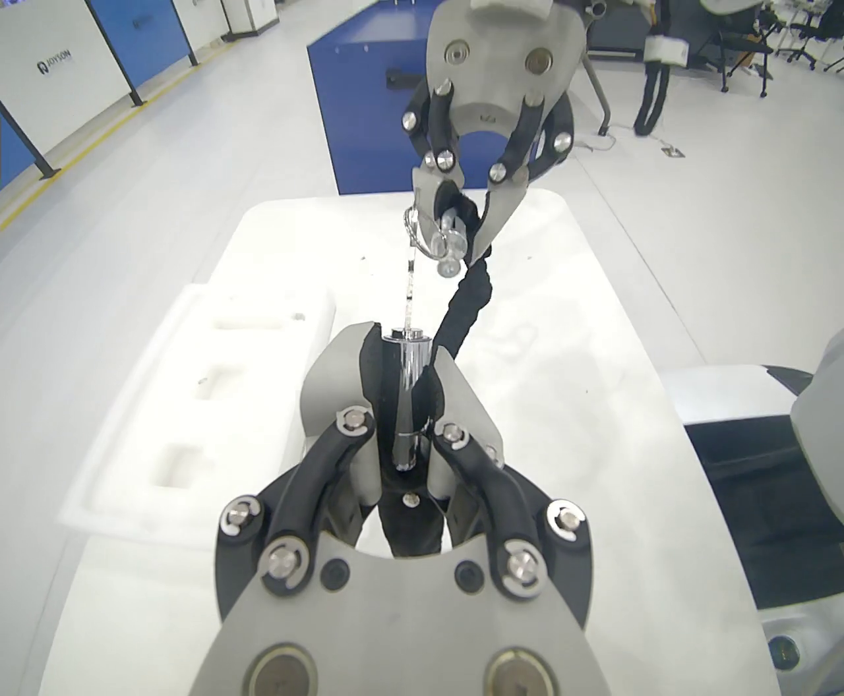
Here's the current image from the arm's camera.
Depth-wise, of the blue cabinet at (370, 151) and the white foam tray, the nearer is the white foam tray.
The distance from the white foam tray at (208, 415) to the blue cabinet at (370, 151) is 0.557 m.
